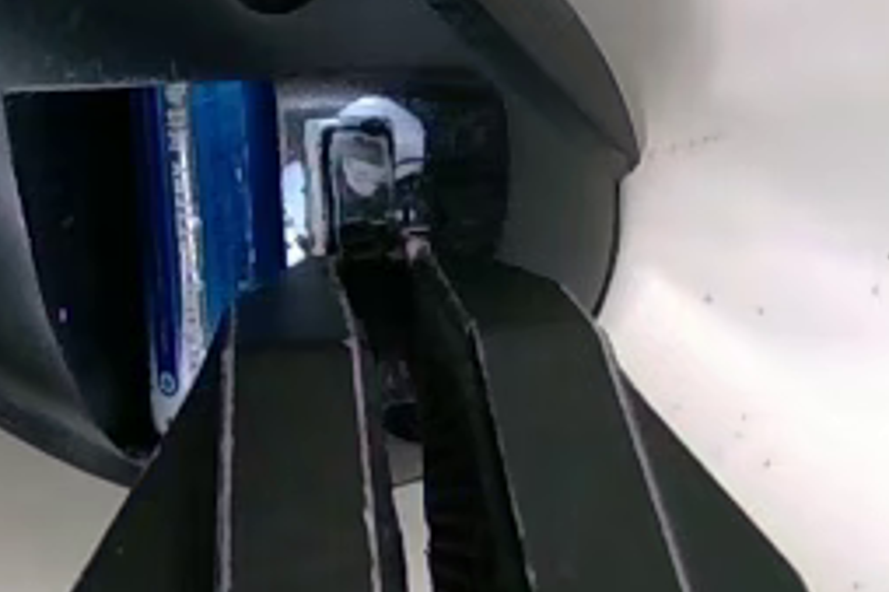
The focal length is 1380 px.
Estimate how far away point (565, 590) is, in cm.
6.2
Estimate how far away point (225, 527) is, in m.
0.066
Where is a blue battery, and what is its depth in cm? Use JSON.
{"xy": [208, 134], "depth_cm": 10.6}
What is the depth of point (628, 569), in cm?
6.4
